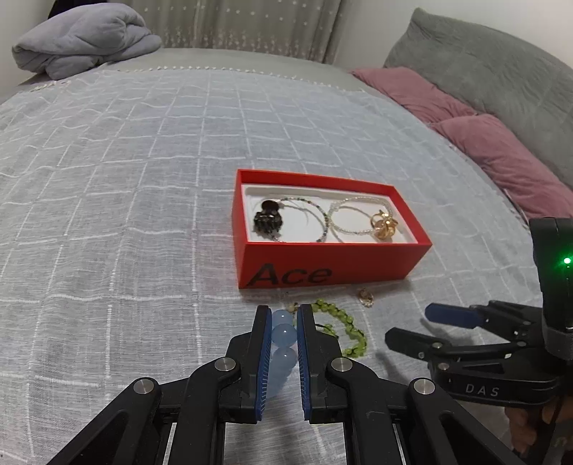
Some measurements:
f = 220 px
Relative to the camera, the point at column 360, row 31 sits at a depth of 150.2 centimetres.
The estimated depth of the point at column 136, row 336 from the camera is 15.5 centimetres.
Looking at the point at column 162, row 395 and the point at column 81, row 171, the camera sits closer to the point at column 162, row 395.
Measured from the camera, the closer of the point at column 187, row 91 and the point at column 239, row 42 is the point at column 187, row 91.
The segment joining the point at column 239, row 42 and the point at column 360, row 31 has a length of 96.7 centimetres.
